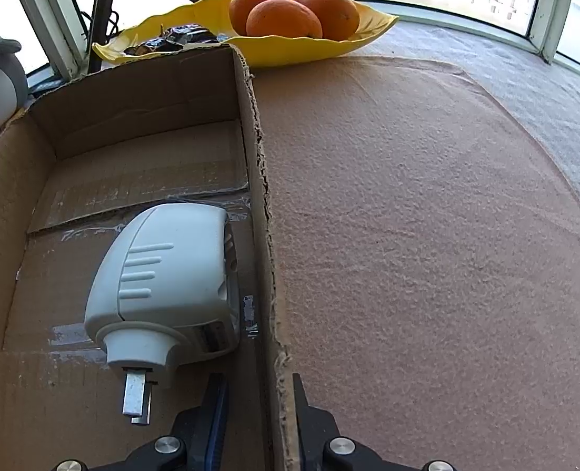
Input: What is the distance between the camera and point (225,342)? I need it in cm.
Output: 10.6
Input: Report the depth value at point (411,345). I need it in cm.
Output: 13.4
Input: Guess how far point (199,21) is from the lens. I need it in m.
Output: 0.336
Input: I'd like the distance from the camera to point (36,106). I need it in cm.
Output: 17.2
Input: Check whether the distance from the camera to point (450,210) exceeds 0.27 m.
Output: no
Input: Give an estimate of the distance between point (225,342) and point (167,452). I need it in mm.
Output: 46
